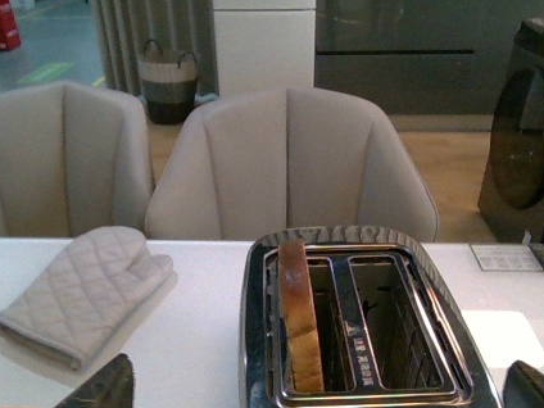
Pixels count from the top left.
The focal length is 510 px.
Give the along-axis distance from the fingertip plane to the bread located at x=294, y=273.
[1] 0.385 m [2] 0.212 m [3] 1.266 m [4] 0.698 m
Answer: 2
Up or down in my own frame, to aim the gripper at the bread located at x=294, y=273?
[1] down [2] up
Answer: 1
